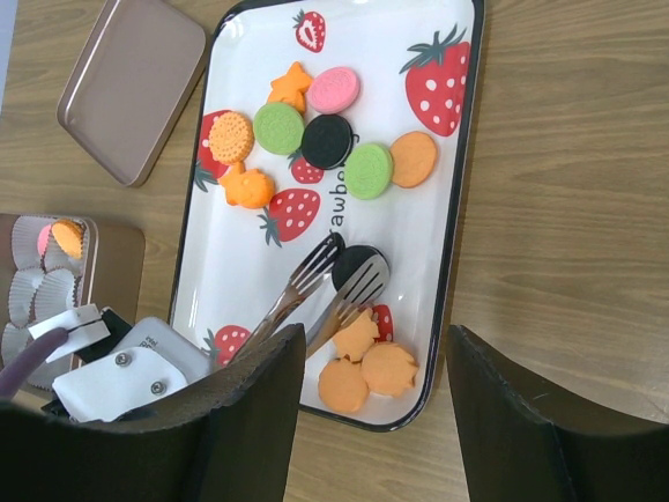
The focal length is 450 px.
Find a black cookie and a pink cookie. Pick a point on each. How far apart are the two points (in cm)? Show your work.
Black cookie: at (327, 144), depth ≈ 36.8 cm
Pink cookie: at (335, 89), depth ≈ 36.6 cm
Difference in the image plane ≈ 4.4 cm
Depth difference = 36.8 - 36.6 = 0.2 cm
Straight-line distance = √(difference in the image plane² + depth difference²) = √(4.4² + 0.2²) = 4.4 cm
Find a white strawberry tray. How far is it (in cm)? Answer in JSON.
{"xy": [411, 51], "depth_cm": 34.9}
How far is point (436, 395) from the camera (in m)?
0.331
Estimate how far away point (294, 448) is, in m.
0.380
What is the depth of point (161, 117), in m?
0.478
